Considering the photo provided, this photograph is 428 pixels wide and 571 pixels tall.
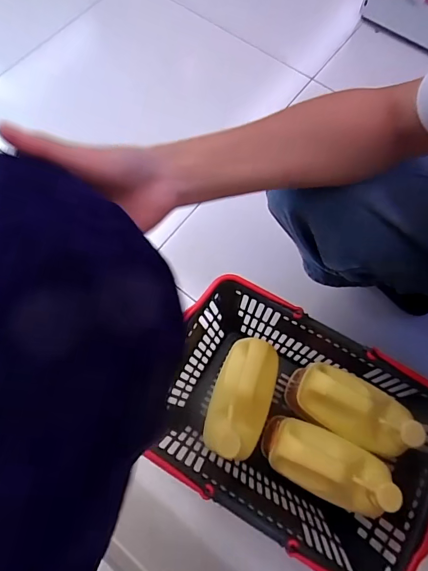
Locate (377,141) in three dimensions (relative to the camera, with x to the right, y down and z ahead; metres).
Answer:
(0.140, -0.124, 0.313)

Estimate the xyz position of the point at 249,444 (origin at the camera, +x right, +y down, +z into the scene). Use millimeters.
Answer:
(47, 198, 515)

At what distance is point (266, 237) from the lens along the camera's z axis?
34.47 inches

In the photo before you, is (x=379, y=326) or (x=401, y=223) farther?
(x=379, y=326)

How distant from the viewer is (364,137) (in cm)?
31.2

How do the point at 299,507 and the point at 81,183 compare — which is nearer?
the point at 81,183

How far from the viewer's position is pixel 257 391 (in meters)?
0.490

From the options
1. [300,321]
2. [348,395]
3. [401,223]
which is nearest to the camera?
[401,223]

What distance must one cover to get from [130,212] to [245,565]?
597 millimetres

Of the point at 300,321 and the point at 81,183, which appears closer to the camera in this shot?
the point at 81,183

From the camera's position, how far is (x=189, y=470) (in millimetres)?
497

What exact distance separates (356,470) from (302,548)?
0.105 metres

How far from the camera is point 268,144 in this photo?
311 millimetres

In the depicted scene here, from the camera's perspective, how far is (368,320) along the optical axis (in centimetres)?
78.3

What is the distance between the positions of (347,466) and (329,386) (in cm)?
8.6

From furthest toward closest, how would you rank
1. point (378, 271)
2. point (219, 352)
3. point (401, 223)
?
1. point (219, 352)
2. point (378, 271)
3. point (401, 223)

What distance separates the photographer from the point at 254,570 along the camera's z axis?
63.9cm

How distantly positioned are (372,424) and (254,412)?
0.141 metres

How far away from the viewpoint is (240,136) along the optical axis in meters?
0.315

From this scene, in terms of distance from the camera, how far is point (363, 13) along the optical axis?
912mm

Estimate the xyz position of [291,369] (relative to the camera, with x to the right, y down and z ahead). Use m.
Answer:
(0.141, 0.146, 0.707)

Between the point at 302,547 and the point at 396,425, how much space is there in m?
0.173

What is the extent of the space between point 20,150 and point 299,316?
0.390 metres
